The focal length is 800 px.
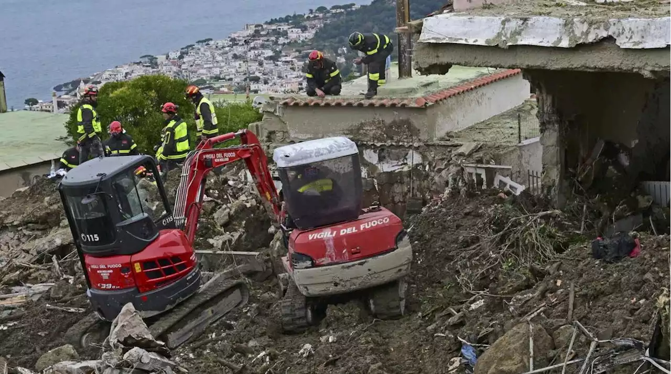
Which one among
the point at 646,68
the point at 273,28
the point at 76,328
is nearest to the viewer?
the point at 646,68

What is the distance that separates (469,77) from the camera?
17.9 meters

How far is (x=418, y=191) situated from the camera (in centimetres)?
1507

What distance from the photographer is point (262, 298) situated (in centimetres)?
1166

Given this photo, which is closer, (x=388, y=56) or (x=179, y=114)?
(x=388, y=56)

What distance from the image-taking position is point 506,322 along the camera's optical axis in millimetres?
8227

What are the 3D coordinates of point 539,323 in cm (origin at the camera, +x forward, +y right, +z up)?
(790, 201, -135)

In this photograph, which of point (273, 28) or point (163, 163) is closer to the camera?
point (163, 163)

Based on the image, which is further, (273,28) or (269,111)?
(273,28)

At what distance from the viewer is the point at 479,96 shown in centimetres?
1719

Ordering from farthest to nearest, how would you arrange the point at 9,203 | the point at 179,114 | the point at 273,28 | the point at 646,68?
the point at 273,28
the point at 179,114
the point at 9,203
the point at 646,68

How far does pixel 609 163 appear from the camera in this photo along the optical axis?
12289 mm

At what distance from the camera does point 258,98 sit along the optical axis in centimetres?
2600

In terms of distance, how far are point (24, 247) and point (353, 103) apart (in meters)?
7.05

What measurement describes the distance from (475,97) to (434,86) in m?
0.90

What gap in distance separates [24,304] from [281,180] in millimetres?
5164

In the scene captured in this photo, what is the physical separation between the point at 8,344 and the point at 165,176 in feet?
18.0

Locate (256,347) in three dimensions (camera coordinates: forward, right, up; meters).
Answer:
(9.87, -0.97, -1.98)

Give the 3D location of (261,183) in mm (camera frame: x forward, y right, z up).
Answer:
(11734, -1088, 46)

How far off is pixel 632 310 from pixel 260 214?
8.37 metres

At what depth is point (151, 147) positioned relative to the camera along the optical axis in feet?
88.9

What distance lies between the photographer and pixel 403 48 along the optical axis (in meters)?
18.8

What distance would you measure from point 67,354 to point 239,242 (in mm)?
4492
